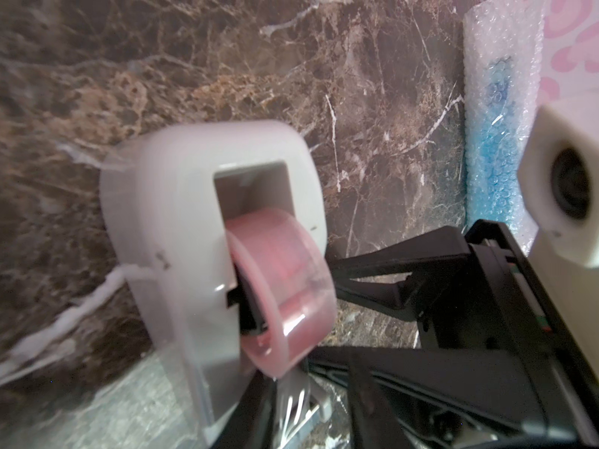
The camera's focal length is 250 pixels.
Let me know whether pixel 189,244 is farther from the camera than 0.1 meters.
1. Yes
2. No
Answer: 2
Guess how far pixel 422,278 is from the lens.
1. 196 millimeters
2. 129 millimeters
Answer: 2
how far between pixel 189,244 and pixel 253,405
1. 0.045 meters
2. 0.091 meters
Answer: 1
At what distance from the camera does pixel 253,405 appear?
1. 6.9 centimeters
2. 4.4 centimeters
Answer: 1
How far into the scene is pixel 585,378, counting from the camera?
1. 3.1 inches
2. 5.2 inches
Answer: 1
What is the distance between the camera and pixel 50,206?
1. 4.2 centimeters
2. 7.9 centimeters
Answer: 2
